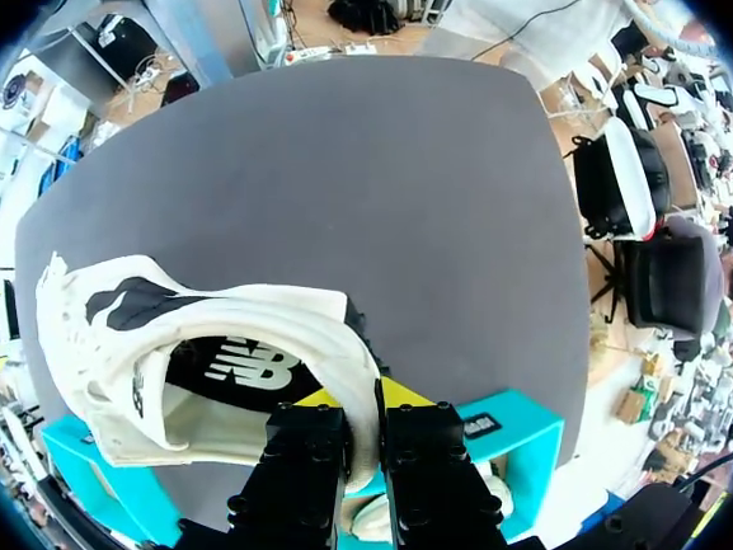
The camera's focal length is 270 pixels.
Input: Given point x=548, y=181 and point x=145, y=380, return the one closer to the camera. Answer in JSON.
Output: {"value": "point x=145, y=380"}
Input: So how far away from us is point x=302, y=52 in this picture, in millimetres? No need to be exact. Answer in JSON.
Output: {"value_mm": 735}
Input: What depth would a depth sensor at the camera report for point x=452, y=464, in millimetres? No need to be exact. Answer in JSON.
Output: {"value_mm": 60}
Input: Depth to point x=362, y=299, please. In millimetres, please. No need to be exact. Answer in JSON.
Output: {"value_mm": 374}
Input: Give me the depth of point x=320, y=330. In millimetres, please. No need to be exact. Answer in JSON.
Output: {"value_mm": 102}
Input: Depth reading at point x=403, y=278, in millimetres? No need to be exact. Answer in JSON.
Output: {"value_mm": 380}
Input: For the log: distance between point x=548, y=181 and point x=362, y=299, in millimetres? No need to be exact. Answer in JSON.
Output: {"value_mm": 418}
